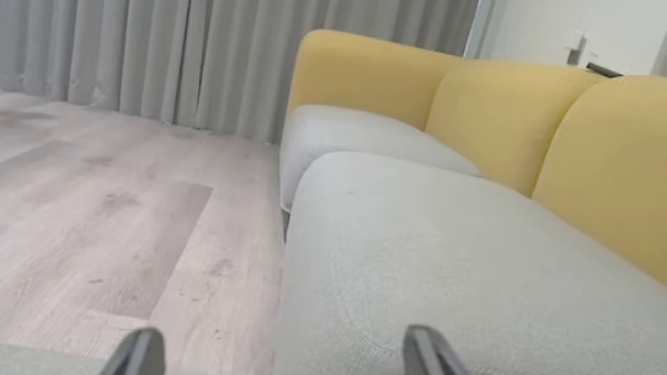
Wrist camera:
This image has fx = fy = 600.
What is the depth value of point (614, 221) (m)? Estimated at 1.241 meters.
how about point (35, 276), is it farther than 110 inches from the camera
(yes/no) no
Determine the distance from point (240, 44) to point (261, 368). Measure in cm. It's about 272.5 centimeters.
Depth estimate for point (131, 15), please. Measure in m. Somewhere near 3.439 meters.
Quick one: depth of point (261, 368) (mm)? Approximately 1080 millimeters.
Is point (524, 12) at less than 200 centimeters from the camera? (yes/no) no
